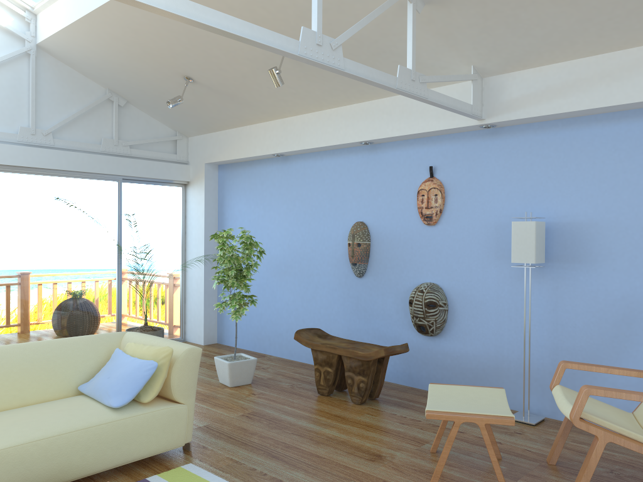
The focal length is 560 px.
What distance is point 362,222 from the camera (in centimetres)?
529

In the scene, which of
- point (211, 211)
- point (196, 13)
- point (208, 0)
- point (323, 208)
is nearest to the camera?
point (196, 13)

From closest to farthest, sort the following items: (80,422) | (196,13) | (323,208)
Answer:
1. (196,13)
2. (80,422)
3. (323,208)

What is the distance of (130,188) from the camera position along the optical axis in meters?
6.48

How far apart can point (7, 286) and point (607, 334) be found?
5323 mm

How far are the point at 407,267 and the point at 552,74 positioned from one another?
196 cm

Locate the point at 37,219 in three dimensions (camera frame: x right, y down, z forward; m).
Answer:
(-2.89, -0.22, 5.67)

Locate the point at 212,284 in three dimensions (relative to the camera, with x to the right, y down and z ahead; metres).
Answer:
(-1.33, 0.53, 6.82)

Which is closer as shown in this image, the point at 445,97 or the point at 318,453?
the point at 318,453

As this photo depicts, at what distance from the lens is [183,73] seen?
541cm

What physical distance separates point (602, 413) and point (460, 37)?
8.42 ft

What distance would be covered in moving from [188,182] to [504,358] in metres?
4.35

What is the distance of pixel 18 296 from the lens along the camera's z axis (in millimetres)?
5551

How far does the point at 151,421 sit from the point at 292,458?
862mm

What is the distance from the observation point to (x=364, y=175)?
5300 millimetres

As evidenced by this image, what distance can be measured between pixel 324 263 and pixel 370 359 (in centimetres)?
157

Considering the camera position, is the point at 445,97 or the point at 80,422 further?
the point at 445,97

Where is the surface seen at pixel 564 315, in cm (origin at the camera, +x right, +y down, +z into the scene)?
(177, 54, 404)

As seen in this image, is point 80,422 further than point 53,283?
No

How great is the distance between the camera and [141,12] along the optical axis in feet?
15.1

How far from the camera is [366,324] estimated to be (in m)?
5.28

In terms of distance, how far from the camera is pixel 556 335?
4083mm

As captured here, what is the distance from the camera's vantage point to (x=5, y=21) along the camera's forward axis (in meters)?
5.46
